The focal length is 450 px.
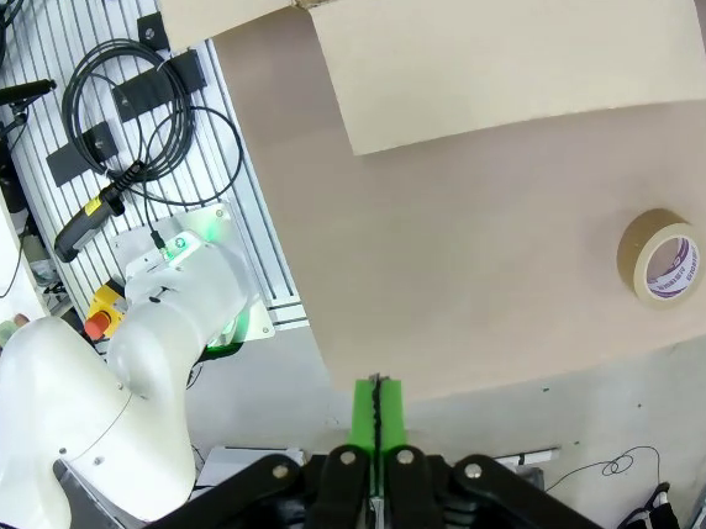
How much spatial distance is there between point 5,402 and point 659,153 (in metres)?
0.704

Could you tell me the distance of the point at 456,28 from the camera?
298mm

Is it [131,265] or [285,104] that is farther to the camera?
[131,265]

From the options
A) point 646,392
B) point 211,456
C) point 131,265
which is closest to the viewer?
point 131,265

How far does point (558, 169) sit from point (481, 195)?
0.290 feet

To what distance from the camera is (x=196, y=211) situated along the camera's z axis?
0.642 metres

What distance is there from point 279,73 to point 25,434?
0.428m

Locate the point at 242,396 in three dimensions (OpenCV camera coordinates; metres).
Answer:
(-0.484, 0.577, 1.870)

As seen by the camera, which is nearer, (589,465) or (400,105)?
(400,105)

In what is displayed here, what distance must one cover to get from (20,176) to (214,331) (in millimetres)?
485

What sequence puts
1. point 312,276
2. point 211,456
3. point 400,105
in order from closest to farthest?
point 400,105, point 312,276, point 211,456

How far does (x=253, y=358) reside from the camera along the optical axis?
1767 millimetres

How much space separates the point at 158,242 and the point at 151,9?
1.148 feet

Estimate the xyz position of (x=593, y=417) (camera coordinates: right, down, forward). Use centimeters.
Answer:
(102.6, 63.7, 164.0)

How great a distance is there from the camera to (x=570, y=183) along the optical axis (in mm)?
435

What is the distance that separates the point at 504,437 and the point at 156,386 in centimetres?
167.3

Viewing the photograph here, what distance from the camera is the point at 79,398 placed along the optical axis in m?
0.338

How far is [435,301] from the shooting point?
517 mm

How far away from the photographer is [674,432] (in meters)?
1.634

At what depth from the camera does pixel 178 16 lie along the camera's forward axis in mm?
315

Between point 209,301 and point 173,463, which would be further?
point 209,301

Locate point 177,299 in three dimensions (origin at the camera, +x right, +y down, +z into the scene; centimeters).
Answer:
(-22.3, 4.2, 53.8)

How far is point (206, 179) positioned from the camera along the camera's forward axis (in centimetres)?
62.4
